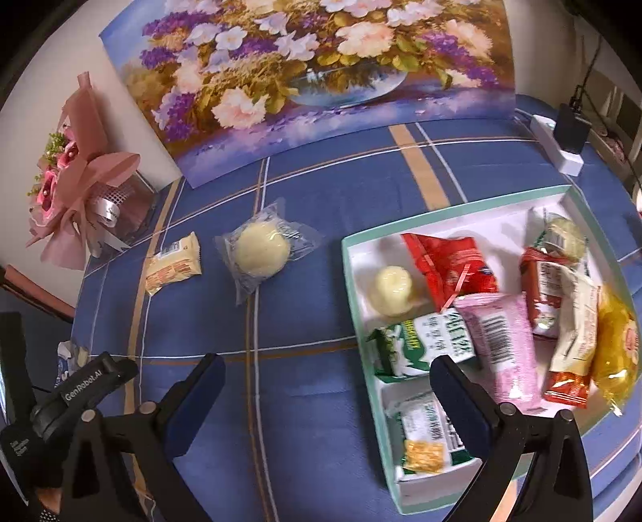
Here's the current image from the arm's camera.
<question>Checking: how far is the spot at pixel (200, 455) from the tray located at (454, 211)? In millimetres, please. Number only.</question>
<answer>356</answer>
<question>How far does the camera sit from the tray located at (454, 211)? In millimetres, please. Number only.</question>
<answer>198</answer>
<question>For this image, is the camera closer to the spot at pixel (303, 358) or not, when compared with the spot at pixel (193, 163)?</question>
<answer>Yes</answer>
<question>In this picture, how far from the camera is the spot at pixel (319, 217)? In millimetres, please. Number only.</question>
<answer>268</answer>
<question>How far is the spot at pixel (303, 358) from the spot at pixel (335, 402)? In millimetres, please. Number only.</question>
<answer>49</answer>
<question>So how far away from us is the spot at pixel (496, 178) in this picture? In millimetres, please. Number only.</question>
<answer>224</answer>
